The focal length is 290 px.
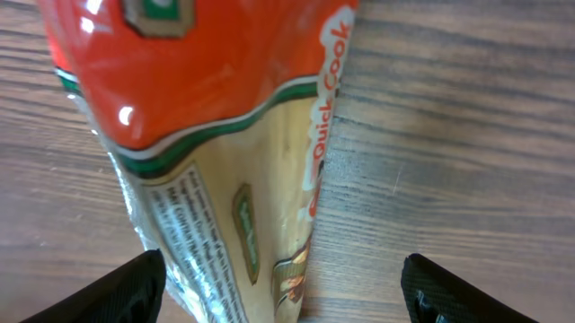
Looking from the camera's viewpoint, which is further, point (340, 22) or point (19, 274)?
point (19, 274)

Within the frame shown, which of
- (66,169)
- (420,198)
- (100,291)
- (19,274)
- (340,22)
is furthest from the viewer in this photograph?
(19,274)

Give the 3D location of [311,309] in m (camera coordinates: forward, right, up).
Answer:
(0.202, 0.018, -0.104)

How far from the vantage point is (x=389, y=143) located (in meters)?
0.114

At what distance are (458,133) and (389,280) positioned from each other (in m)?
0.101

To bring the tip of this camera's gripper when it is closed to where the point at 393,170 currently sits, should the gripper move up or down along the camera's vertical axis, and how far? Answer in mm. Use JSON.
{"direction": "up", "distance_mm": 30}

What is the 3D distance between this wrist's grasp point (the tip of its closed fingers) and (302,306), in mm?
127

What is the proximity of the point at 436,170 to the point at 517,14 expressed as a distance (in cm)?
5.8

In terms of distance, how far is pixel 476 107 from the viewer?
3.94 inches

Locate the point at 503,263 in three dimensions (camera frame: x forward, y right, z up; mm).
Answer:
(145, 110, -52)

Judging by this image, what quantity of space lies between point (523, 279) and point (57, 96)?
0.239 metres

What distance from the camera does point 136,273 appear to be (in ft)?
0.254

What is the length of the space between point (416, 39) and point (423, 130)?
0.034m

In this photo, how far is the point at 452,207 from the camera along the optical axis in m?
0.129

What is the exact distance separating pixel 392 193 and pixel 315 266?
70 mm

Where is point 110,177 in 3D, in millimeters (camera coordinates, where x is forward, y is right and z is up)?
(148, -89, -9)

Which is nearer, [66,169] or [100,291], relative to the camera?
[100,291]

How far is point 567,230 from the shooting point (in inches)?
4.98

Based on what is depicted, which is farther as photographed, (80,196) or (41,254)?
(41,254)

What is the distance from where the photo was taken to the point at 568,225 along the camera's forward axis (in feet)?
0.410

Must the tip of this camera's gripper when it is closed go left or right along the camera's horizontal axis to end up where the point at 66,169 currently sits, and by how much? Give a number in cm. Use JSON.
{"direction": "left", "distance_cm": 11.3}

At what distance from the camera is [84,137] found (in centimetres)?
13.5

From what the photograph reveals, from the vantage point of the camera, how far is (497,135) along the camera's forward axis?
0.105 meters

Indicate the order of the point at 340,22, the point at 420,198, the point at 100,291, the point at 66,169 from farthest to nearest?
1. the point at 66,169
2. the point at 420,198
3. the point at 340,22
4. the point at 100,291

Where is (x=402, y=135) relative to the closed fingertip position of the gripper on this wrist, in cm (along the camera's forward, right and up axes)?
(1.6, 4.5, 4.4)
